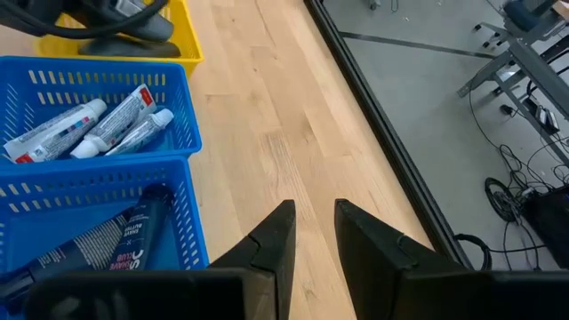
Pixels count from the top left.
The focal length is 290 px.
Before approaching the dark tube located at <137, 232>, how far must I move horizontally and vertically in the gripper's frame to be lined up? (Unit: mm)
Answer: left: 131 millimetres, down: 79 millimetres
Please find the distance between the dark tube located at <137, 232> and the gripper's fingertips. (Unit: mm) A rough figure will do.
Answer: 183 millimetres
